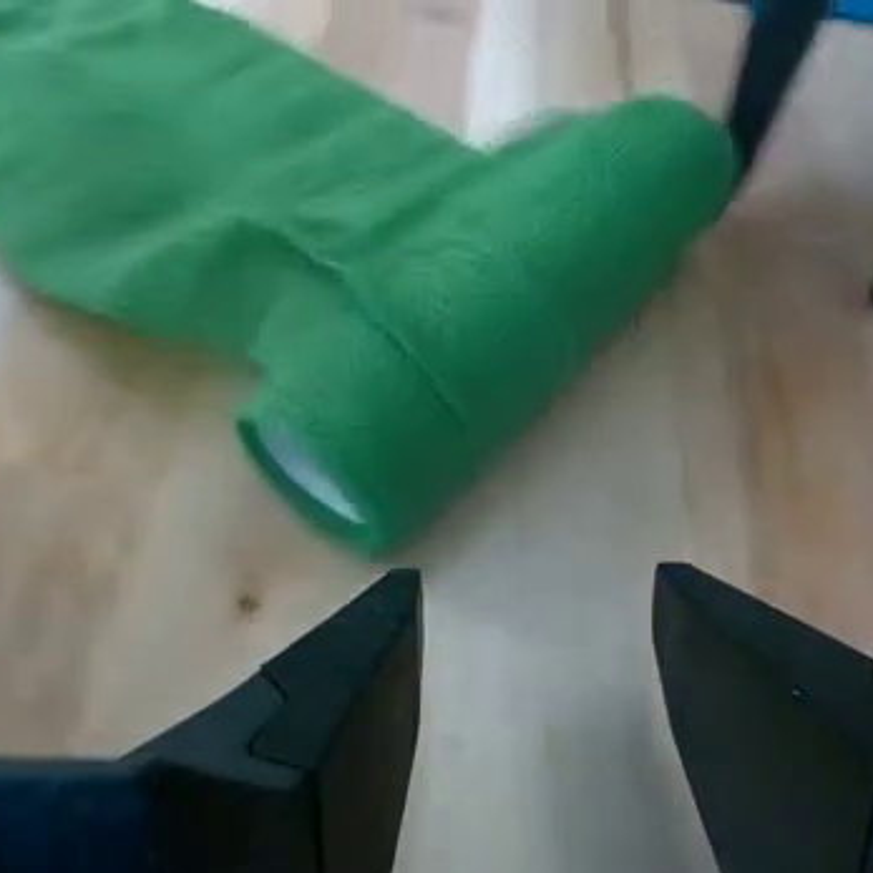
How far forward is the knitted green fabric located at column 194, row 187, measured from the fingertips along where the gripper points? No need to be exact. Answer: 10cm along the approach axis.
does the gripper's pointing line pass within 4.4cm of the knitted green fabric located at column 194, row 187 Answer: no
